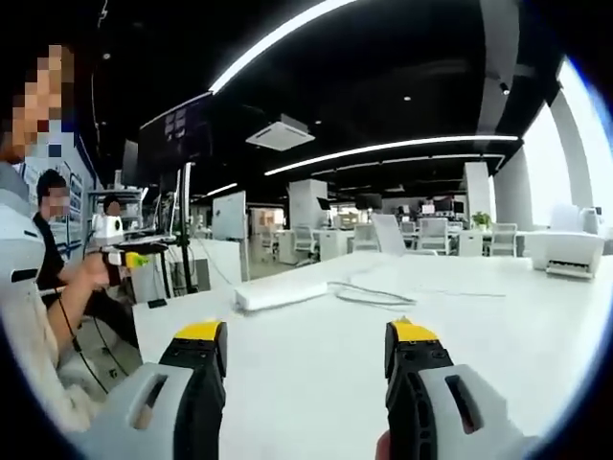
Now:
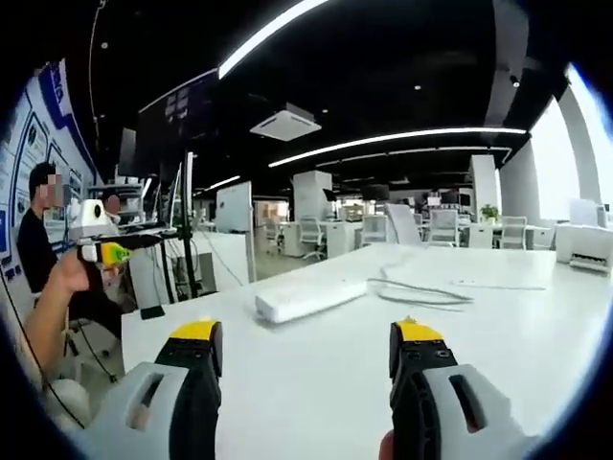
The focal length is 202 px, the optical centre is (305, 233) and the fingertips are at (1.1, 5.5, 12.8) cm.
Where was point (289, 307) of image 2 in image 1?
[262, 299]
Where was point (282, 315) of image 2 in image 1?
[253, 305]
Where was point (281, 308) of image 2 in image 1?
[253, 299]
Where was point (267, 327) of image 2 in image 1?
[245, 315]
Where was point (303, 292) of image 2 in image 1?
[278, 290]
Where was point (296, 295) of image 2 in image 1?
[272, 291]
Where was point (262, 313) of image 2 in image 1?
[240, 304]
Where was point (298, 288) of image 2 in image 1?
[276, 287]
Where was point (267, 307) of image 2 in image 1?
[242, 298]
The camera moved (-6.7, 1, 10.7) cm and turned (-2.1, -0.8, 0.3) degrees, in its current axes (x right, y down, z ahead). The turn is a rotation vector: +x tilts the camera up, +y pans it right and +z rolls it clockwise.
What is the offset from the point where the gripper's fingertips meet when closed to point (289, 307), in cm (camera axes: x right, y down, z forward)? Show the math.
In image 1: (262, 299)
Lens distortion: too large to triangulate
Estimated depth ≈ 29.3 cm
Right of the camera ≈ -2.4 cm
Down from the camera ≈ 11.2 cm
From the fingertips = (right, down, depth) - fingertips = (-2.4, 11.2, 29.3) - (1.1, 5.5, 12.8) = (-3.5, 5.7, 16.5) cm
Is that point where the fingertips would close? no
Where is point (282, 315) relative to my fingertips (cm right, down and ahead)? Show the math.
In image 1: (253, 305)
Lens distortion: too large to triangulate
Estimated depth ≈ 28.5 cm
Right of the camera ≈ -3.6 cm
Down from the camera ≈ 12.4 cm
From the fingertips = (right, down, depth) - fingertips = (-3.6, 12.4, 28.5) - (1.1, 5.5, 12.8) = (-4.7, 6.9, 15.7) cm
Is that point where the fingertips would close? no
